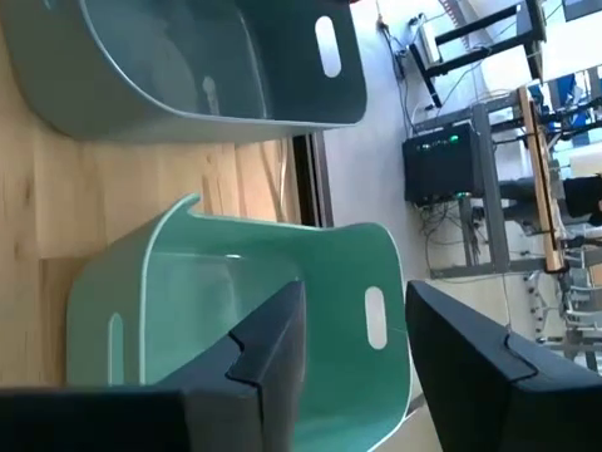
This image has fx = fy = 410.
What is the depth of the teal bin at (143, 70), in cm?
33.3
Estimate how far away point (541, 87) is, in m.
3.117
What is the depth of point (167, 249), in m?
0.322
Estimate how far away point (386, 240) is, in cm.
39.5
